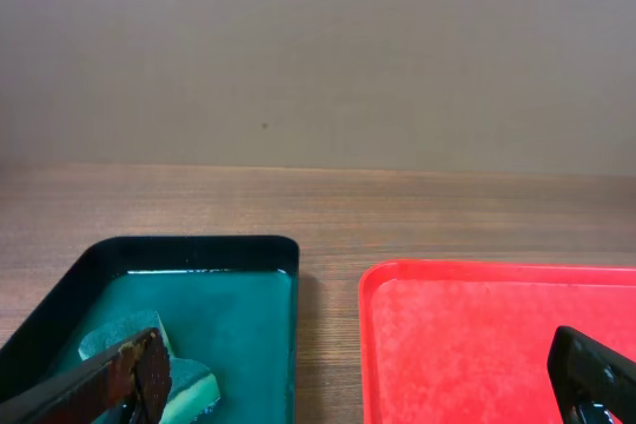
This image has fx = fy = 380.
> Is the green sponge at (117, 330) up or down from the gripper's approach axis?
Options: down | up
down
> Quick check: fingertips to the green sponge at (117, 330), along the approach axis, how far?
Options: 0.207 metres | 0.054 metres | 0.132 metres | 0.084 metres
0.132 metres
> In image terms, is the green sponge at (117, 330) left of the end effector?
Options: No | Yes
Yes
